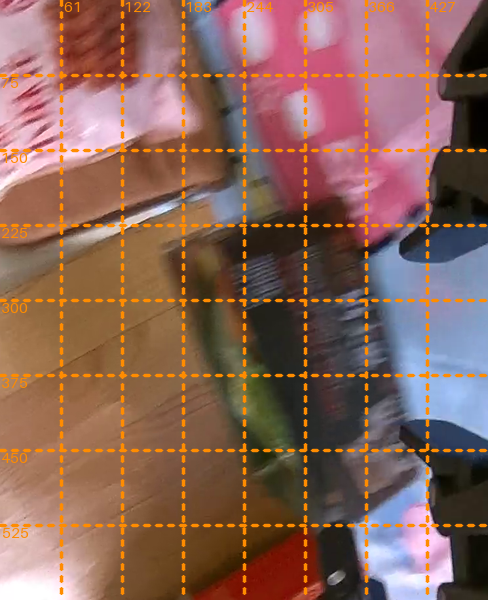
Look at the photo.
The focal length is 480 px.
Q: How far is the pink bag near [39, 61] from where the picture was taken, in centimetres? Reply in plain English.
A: Somewhere near 32.4 cm.
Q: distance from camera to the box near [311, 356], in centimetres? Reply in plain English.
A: About 26.8 cm from the camera.
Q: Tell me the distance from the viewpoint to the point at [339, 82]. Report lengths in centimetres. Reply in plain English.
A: Depth: 22.8 cm.
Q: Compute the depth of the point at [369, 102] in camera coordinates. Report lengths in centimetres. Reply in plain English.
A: The camera is 21.6 cm from the point at [369, 102].
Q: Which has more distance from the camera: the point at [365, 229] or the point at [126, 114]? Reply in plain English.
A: Looks like the point at [126, 114].
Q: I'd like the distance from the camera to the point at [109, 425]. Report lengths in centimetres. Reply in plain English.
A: Roughly 48.8 cm.
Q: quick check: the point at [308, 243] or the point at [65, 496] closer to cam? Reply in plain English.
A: The point at [308, 243] is closer.
